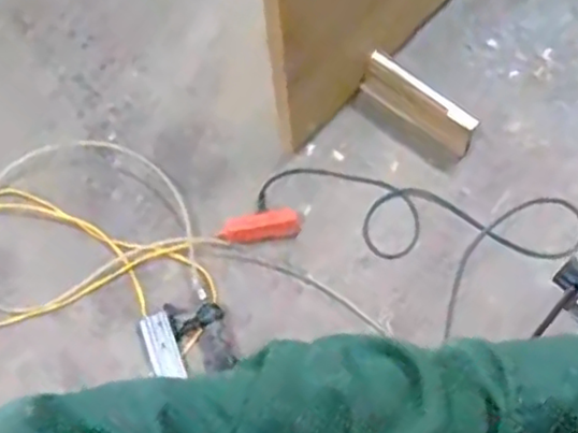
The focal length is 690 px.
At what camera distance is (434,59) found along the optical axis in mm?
1642

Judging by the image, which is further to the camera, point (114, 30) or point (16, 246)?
point (114, 30)

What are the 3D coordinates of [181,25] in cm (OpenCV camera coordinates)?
(-24.8, -43.2, 169.4)

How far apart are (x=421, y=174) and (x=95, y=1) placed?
1.004 meters

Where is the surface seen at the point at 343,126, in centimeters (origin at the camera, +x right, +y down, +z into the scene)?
(11.9, -18.9, 155.1)

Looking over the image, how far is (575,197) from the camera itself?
148.0 cm

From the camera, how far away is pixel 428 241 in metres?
1.452

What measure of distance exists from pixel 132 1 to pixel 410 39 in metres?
0.770

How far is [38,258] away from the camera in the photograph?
149.4 centimetres

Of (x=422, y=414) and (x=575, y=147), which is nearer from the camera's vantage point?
(x=422, y=414)

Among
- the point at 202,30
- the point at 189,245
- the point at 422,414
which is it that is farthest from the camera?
the point at 202,30

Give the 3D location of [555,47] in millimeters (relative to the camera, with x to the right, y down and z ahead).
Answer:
(613, -378, 1644)

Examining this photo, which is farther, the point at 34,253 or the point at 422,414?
the point at 34,253

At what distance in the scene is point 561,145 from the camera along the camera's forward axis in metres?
1.543

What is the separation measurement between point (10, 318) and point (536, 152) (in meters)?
1.201

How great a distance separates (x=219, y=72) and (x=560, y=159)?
30.95 inches

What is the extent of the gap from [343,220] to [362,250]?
7.6 cm

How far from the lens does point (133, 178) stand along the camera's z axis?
156.8 cm

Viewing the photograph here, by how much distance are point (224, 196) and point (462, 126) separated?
53.6cm

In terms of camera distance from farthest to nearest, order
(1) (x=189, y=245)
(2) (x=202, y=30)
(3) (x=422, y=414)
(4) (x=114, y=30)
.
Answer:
1. (4) (x=114, y=30)
2. (2) (x=202, y=30)
3. (1) (x=189, y=245)
4. (3) (x=422, y=414)

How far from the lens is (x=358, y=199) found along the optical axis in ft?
4.911

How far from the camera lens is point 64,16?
190.5 cm

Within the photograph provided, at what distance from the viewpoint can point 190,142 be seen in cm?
162.7
